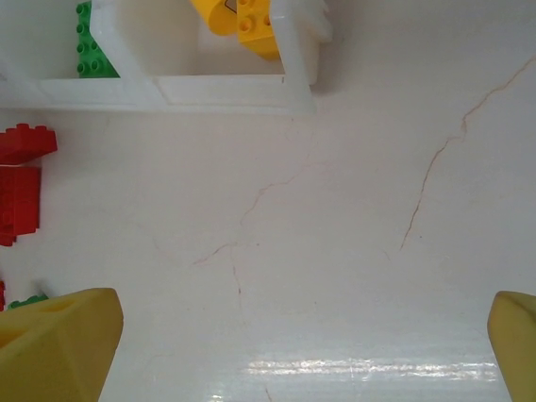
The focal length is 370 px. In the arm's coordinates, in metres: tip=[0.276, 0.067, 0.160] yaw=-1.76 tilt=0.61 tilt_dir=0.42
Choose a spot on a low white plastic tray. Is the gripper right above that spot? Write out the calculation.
Low white plastic tray: at (217, 91)
Where the gripper would land: (392, 234)
Error right in the image ≈ -0.101 m
Error up in the image ≈ 0.088 m
Image right, in the arm's axes = (cos(yaw), sin(yaw)) = (cos(-1.76), sin(-1.76)) = (-0.188, -0.982)
Image up, in the arm's axes = (-sin(yaw), cos(yaw)) = (0.982, -0.188)
Move = error right · image right + error up · image up = -0.101 · (-0.188, -0.982) + 0.088 · (0.982, -0.188) = (0.105, 0.083) m
Target = tip + move = (0.276, 0.067) + (0.105, 0.083) = (0.381, 0.150) m
Length of the move = √(0.105² + 0.083²) = 0.134 m
Lined up (within 0.02 m)? 0.134 ≥ 0.02, so no
